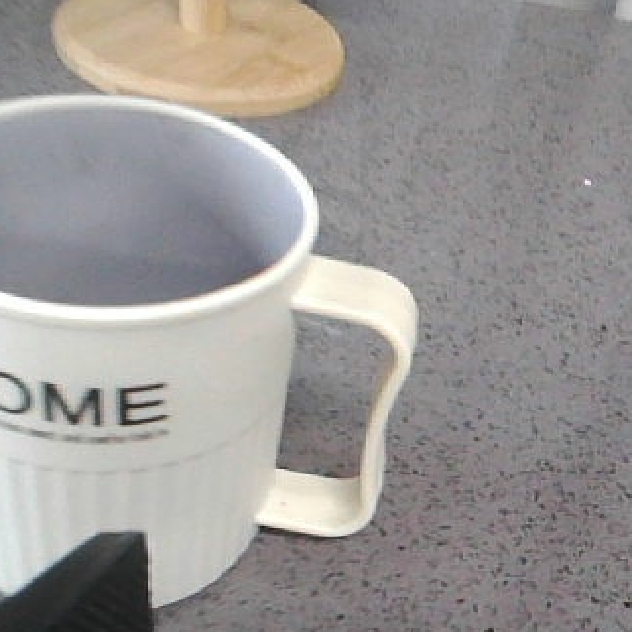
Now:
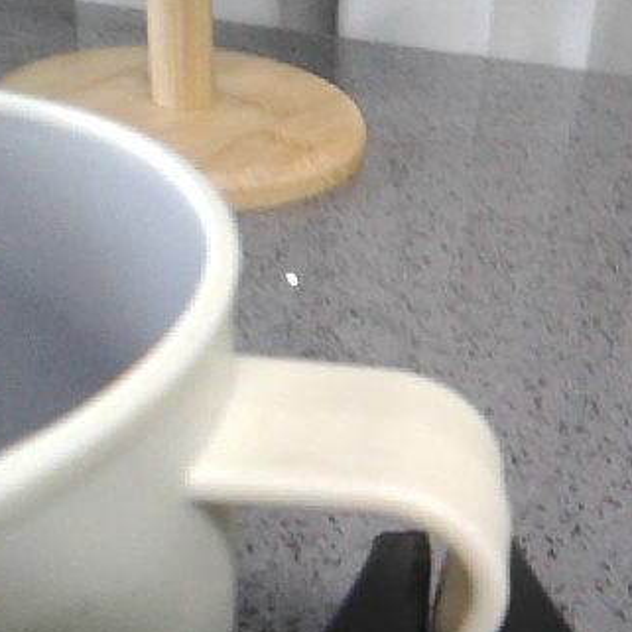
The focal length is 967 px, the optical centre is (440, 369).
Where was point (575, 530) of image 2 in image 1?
[472, 342]
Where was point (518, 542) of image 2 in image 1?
[436, 347]
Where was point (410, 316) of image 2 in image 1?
[373, 202]
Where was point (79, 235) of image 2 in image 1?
[223, 166]
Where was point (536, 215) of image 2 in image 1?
[469, 129]
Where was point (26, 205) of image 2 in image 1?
[198, 151]
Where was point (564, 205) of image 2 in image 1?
[491, 121]
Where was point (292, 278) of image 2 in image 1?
hidden
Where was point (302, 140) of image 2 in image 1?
[295, 62]
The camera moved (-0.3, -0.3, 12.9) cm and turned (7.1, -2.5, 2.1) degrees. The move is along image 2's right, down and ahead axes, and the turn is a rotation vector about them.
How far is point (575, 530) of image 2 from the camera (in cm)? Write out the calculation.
Same point in image 1: (472, 342)
Lens distortion: small
Without the rotation = (472, 342) rotated by (-7.1, 2.5, -2.1) degrees = (516, 460)
Shift in y = 460 - 530 = -70 px
Pixels from centre = 460 - 369 = 91 px
Depth = (focal length * move down - pixels from centre * move ahead) / shift = (967 * (-0.3) - 91 * 12.9) / (-70) = (-290.1 - 1173.9) / (-70) = -1464 / (-70) = 20.9 cm
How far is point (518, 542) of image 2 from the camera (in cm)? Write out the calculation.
Same point in image 1: (436, 347)
Lens distortion: small
Without the rotation = (436, 347) rotated by (-7.1, 2.5, -2.1) degrees = (480, 467)
Shift in y = 467 - 542 = -75 px
Pixels from centre = 467 - 369 = 98 px
Depth = (focal length * move down - pixels from centre * move ahead) / shift = (967 * (-0.3) - 98 * 12.9) / (-75) = (-290.1 - 1264.2) / (-75) = -1554.3 / (-75) = 20.7 cm
